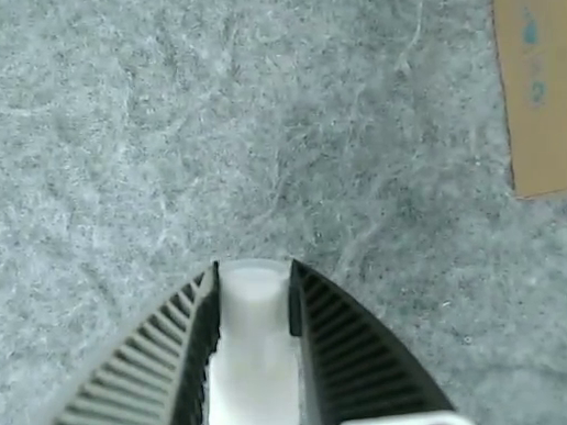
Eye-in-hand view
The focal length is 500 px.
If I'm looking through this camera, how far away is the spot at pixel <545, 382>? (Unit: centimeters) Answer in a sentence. The spot at pixel <545, 382> lies at roughly 20.1 centimeters from the camera.
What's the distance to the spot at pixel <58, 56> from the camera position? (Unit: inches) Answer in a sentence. The z-distance from the camera to the spot at pixel <58, 56> is 8.5 inches.
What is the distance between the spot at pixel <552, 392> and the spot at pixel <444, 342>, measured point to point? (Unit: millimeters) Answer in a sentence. The spot at pixel <444, 342> lies at a distance from the spot at pixel <552, 392> of about 47 millimeters.
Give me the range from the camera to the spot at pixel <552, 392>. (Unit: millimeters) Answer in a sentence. The spot at pixel <552, 392> is at a depth of 200 millimeters.
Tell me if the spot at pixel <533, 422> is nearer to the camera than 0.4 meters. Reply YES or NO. YES.
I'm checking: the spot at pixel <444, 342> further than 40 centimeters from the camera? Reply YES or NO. NO.
